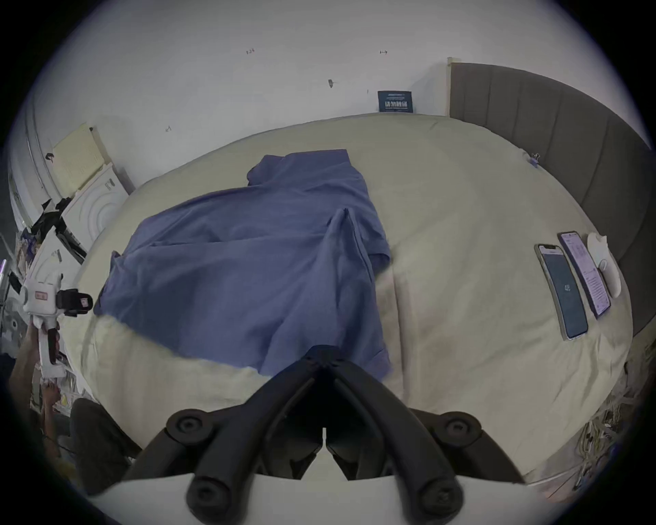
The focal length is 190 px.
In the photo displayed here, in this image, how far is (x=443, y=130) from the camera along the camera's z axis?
0.453m

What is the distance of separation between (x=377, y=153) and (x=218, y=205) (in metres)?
0.345

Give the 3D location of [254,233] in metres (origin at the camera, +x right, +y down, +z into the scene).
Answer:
(-0.102, -0.040, 0.253)

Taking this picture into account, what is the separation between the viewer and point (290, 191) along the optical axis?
29.9 cm

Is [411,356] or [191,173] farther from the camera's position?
[191,173]

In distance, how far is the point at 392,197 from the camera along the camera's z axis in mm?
267

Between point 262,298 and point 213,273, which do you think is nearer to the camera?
point 262,298

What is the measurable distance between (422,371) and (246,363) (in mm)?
163

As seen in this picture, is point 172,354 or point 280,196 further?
point 280,196

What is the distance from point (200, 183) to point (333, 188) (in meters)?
0.465

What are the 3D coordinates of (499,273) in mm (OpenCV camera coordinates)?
(194, 12, 165)

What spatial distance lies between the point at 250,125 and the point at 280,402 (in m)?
1.125

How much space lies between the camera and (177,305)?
196 mm

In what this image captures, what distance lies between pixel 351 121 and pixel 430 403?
2.825ft

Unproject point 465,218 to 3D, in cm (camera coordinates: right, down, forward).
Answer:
(18.8, -6.1, 21.9)

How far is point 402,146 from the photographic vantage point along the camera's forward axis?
38.6 cm

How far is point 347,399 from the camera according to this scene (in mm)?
65

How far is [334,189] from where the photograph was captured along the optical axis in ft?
0.930

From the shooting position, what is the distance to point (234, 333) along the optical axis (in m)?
0.178

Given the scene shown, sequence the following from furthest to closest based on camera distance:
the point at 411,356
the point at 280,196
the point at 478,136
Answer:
the point at 478,136
the point at 280,196
the point at 411,356

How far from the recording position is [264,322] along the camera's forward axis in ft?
0.578

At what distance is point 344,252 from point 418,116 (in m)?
0.850

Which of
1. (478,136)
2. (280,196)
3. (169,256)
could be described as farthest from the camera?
(478,136)
